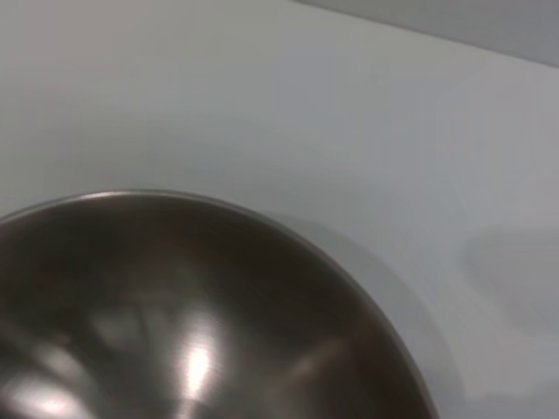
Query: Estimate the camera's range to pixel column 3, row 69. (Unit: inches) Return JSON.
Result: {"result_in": 12.1}
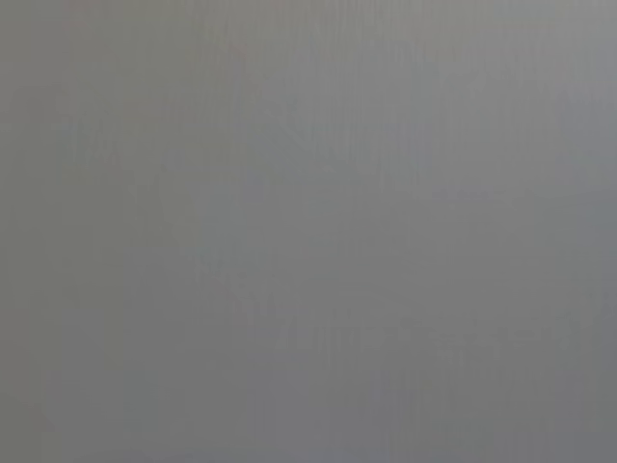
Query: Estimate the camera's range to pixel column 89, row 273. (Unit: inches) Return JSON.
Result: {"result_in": 15.6}
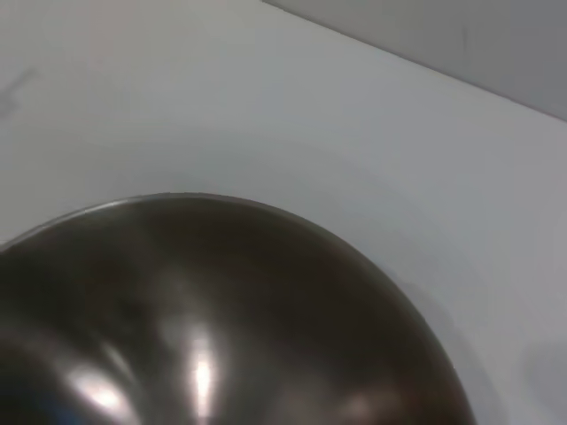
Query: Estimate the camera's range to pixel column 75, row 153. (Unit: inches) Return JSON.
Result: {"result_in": 12.0}
